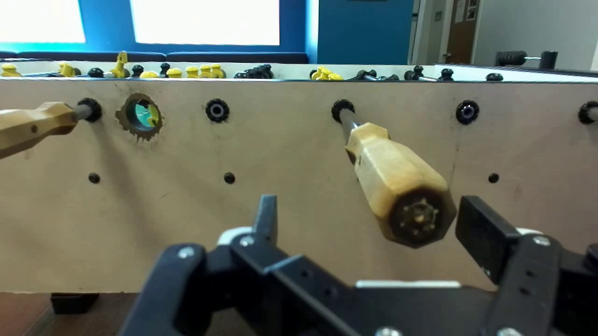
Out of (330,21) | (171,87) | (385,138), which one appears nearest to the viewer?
(385,138)

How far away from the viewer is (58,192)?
0.420 m

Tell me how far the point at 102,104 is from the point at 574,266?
1.436ft

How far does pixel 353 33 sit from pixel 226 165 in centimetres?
156.3

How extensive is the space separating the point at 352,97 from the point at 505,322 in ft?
1.124

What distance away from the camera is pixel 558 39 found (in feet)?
7.611

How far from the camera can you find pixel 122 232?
43.6 centimetres

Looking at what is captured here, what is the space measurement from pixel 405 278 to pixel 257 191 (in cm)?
23.2

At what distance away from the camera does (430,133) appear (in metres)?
0.406

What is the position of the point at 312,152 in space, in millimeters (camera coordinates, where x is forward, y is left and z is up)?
(412, -13, 19)

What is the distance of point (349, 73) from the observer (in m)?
0.989

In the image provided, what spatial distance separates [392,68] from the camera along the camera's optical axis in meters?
0.987

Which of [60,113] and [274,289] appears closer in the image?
[274,289]

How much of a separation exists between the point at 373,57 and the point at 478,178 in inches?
59.26

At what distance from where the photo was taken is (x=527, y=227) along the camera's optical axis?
44.0 centimetres

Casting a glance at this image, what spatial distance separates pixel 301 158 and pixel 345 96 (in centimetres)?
8.9

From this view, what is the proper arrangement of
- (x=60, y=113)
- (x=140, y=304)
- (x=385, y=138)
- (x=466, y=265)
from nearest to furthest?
(x=140, y=304)
(x=385, y=138)
(x=60, y=113)
(x=466, y=265)

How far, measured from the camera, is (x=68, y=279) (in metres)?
0.450

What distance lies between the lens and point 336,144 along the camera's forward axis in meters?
0.410

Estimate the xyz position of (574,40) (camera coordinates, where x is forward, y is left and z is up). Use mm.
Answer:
(2185, -1738, 815)

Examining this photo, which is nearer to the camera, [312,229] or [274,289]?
[274,289]

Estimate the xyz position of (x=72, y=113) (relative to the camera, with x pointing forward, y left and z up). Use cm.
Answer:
(34.4, 22.9, 5.6)

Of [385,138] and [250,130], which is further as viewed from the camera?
[250,130]
